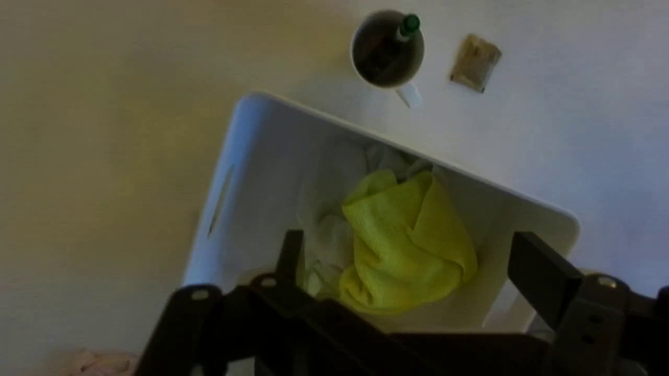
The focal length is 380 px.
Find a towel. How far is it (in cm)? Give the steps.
Position in the image: (414, 256)
Opposite edges: (406, 310), (412, 177)
Size in the image = sqrt((412 - 406)^2 + (310 - 177)^2) = 133 px
True size ≈ 19.3 cm
Depth = focal length * true size / size in the image = 380 * 19.3 / 133 = 55.1 cm
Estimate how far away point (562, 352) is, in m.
0.078
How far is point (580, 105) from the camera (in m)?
0.524
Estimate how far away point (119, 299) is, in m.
0.630
